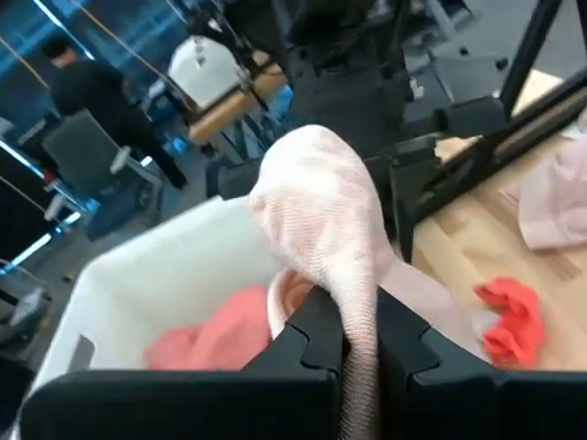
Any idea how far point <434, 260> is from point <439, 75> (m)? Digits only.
2.272
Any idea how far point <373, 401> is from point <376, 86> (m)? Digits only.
0.188
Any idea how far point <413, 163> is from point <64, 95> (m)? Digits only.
3.542
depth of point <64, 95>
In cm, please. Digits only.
312.5
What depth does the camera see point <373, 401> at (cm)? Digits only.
7.2
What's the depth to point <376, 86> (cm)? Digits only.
22.2
